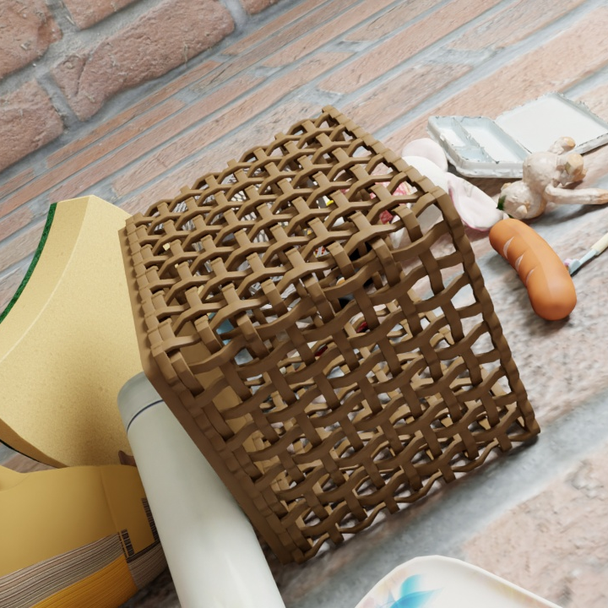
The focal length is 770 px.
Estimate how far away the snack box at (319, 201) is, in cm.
101.0
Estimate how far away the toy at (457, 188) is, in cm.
84.4
